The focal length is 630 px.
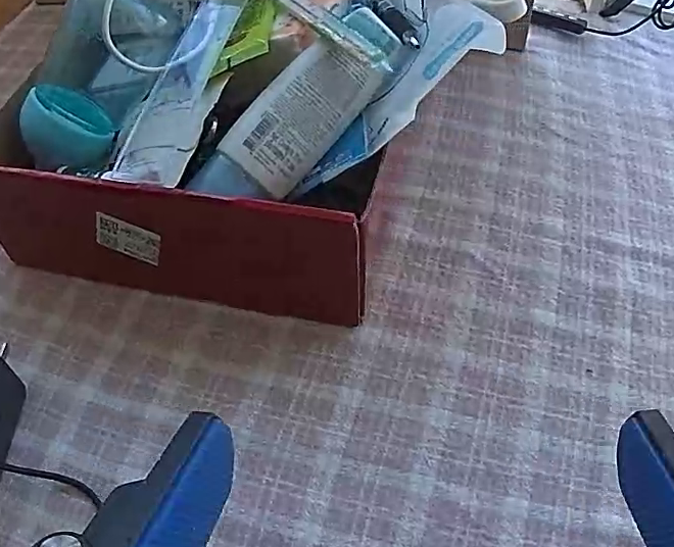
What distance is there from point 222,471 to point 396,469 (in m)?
0.21

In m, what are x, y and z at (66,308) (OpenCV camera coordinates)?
(-0.170, 0.023, 0.368)

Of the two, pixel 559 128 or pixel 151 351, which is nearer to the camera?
pixel 151 351

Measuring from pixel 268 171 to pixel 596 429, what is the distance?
21.9cm

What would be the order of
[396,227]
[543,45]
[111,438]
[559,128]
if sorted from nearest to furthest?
[111,438]
[396,227]
[559,128]
[543,45]

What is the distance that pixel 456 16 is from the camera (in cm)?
31.0

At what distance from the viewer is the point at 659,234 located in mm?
389

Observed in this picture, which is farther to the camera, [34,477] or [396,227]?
[396,227]

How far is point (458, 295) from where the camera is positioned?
0.36 m

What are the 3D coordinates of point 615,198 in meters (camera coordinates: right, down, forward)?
(0.196, -0.053, 0.412)

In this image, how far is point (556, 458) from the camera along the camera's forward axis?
0.980ft

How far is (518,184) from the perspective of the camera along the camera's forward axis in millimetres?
422

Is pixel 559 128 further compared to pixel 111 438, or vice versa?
pixel 559 128

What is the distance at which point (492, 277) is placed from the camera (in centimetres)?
37.2

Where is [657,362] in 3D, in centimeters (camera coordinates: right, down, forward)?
(18.5, 5.4, 32.9)

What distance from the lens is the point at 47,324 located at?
361mm

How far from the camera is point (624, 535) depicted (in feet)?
0.88

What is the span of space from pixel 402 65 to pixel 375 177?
2.65 inches

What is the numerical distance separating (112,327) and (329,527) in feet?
0.57

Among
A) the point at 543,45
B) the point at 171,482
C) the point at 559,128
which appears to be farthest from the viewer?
the point at 543,45

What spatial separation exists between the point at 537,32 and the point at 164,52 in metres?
0.38

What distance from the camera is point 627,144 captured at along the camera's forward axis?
447 millimetres

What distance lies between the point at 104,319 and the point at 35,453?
0.09m
